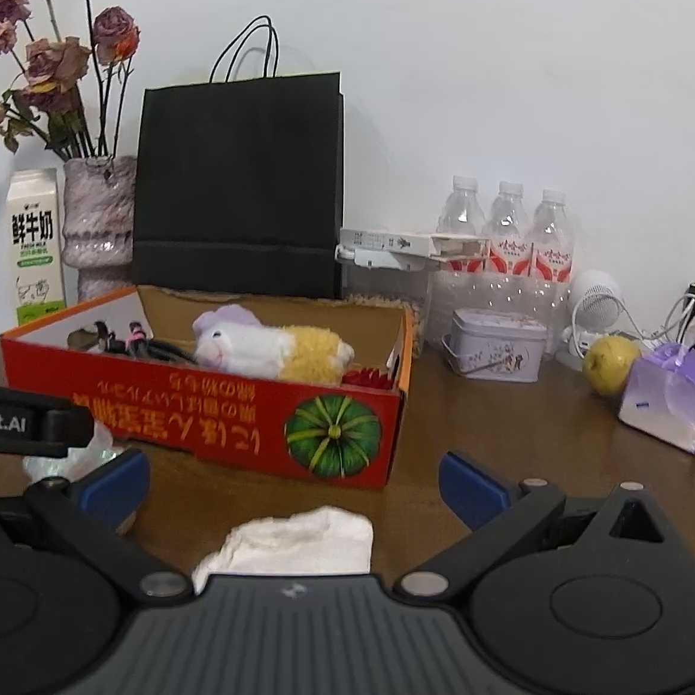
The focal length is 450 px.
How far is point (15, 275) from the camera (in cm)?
50.7
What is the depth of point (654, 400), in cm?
32.0
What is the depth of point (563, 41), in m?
0.428
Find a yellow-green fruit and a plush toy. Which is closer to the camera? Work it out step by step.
Yellow-green fruit: pixel (609, 361), depth: about 38.9 cm
Plush toy: pixel (312, 355), depth: about 32.2 cm
Comparison: 32.2 < 38.9
Answer: plush toy
